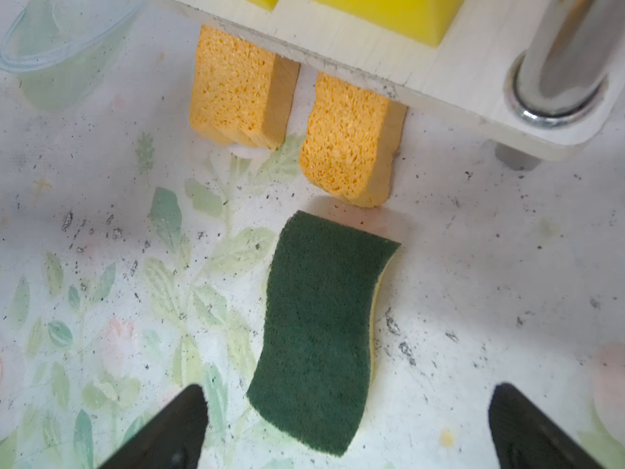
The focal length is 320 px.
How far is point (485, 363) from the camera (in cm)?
16.7
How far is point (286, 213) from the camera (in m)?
0.220
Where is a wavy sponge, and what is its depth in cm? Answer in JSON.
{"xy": [245, 79], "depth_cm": 20.5}
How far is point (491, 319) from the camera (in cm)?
16.9
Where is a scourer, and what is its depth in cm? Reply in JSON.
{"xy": [308, 389], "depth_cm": 17.5}
